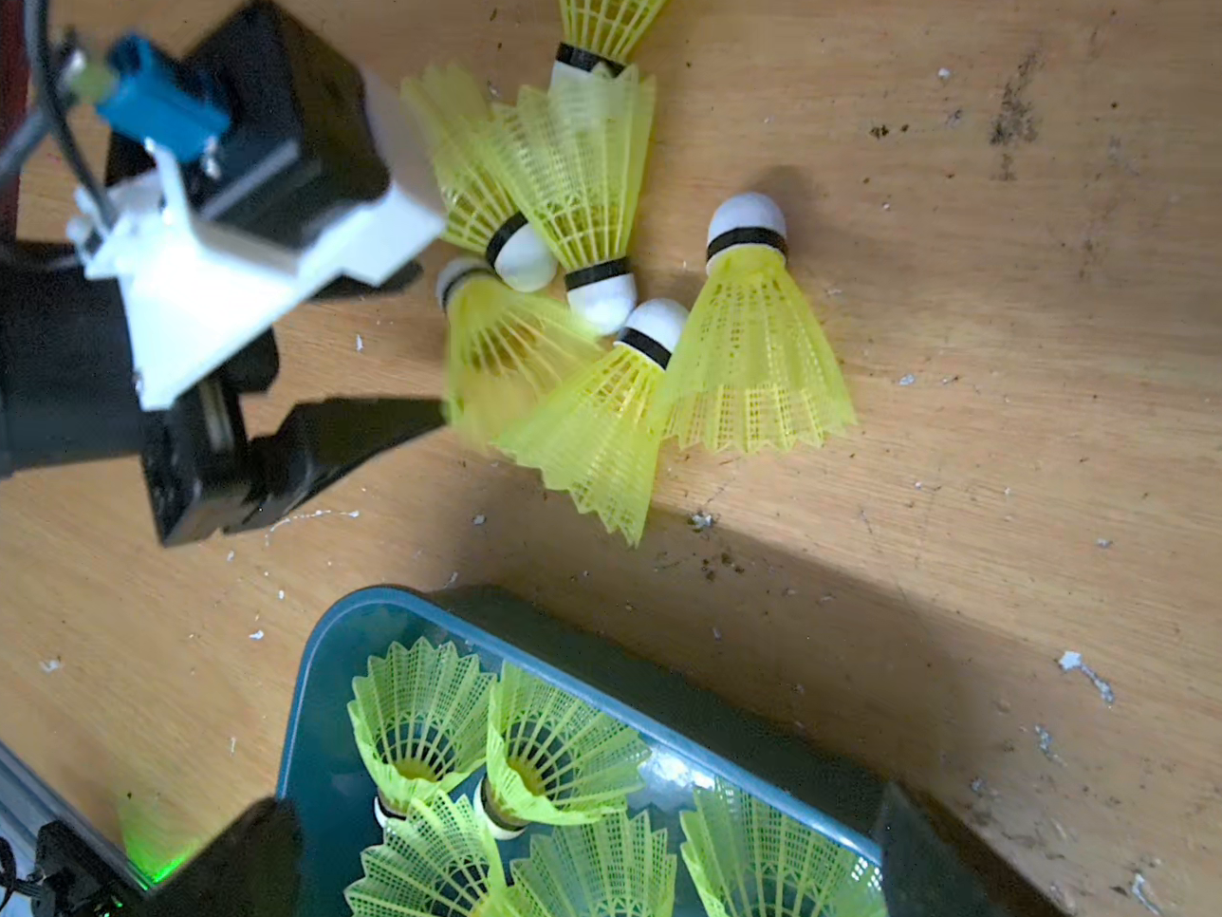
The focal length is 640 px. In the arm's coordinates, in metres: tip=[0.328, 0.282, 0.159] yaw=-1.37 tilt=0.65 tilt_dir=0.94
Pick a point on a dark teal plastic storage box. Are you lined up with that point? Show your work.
Dark teal plastic storage box: pixel (304, 740)
Where the gripper would land, going straight down: (760, 623)
Gap right in the image: about -0.167 m
Gap up in the image: about -0.052 m
Image right, in the arm's axes = (cos(yaw), sin(yaw)) = (cos(-1.37), sin(-1.37)) = (0.199, -0.980)
Image up, in the arm's axes = (-sin(yaw), cos(yaw)) = (0.980, 0.199)
Move = gap right * image right + gap up * image up = -0.167 * (0.199, -0.980) + (-0.052) * (0.980, 0.199) = (-0.084, 0.153) m
New position = tip + move = (0.328, 0.282) + (-0.084, 0.153) = (0.244, 0.435) m
Distance to move = sqrt((-0.084)^2 + 0.153^2) = 0.175 m
Lined up (within 0.02 m)? 0.175 >= 0.02, so no
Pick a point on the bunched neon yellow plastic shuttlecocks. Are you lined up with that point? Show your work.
Bunched neon yellow plastic shuttlecocks: pixel (599, 198)
Where the gripper would land, going straight down: (760, 623)
Gap right in the image: about -0.054 m
Gap up in the image: about 0.142 m
Image right, in the arm's axes = (cos(yaw), sin(yaw)) = (cos(-1.37), sin(-1.37)) = (0.199, -0.980)
Image up, in the arm's axes = (-sin(yaw), cos(yaw)) = (0.980, 0.199)
Move = gap right * image right + gap up * image up = -0.054 * (0.199, -0.980) + 0.142 * (0.980, 0.199) = (0.128, 0.081) m
New position = tip + move = (0.328, 0.282) + (0.128, 0.081) = (0.456, 0.363) m
Distance to move = sqrt(0.128^2 + 0.081^2) = 0.151 m
Lined up (within 0.02 m)? 0.151 >= 0.02, so no
